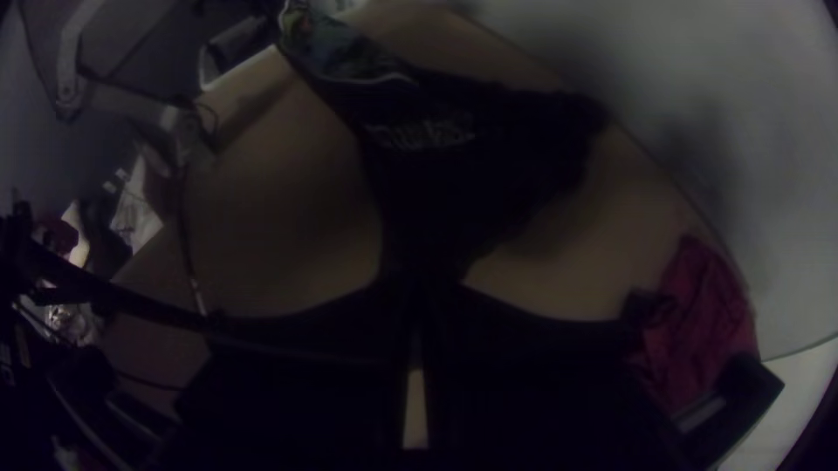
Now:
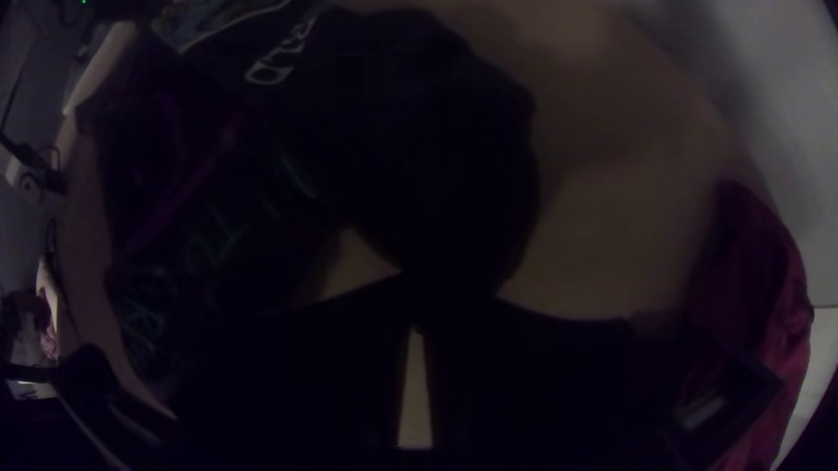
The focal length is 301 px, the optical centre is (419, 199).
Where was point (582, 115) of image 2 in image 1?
[614, 198]
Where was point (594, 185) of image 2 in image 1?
[616, 228]
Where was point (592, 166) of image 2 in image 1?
[616, 220]
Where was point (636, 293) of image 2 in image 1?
[634, 278]
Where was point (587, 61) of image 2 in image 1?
[619, 174]
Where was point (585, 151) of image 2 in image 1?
[613, 213]
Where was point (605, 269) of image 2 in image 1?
[619, 263]
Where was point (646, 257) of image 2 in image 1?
[639, 263]
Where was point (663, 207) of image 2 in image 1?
[648, 243]
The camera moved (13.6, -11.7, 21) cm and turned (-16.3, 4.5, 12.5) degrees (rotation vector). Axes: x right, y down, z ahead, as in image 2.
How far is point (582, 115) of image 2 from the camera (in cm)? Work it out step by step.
Match in image 1: (614, 198)
Lens distortion: too large to triangulate
Depth ≈ 18.1 cm
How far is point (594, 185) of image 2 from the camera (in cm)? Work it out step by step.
Match in image 1: (616, 228)
Lens distortion: too large to triangulate
Depth ≈ 17.1 cm
